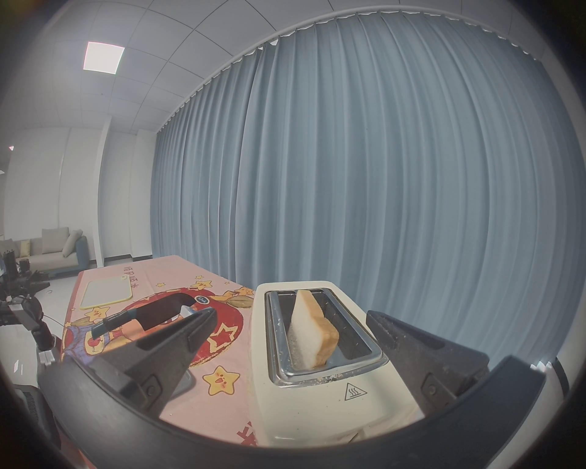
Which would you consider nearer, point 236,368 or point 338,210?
point 236,368

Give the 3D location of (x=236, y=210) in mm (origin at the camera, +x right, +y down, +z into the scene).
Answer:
(-441, -181, 1188)

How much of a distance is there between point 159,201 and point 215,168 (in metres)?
1.955

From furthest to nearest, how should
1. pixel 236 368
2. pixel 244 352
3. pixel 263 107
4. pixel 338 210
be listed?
pixel 263 107, pixel 338 210, pixel 244 352, pixel 236 368

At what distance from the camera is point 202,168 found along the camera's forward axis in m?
1.473

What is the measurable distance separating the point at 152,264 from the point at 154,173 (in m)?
3.215

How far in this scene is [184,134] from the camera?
69.36 inches

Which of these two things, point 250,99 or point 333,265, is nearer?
point 333,265

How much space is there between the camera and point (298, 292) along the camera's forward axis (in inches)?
6.61

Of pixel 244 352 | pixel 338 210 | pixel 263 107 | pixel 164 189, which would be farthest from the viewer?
pixel 164 189

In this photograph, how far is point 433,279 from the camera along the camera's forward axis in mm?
630

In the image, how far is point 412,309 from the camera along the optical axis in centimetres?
69.4

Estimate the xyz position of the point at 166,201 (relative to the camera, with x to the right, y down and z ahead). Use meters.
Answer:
(-2.040, -0.536, 2.124)

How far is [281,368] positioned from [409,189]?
2.947ft

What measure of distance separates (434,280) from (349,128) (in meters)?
0.941

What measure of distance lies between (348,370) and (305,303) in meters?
0.070

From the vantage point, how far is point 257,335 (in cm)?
13.4

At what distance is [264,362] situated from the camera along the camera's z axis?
10.1 cm

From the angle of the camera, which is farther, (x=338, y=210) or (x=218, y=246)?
(x=218, y=246)

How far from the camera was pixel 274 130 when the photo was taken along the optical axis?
101.7 centimetres

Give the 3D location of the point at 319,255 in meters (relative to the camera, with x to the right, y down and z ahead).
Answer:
(0.158, 0.126, 0.922)

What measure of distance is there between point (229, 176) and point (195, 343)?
1.390 meters

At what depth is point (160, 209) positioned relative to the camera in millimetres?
2331
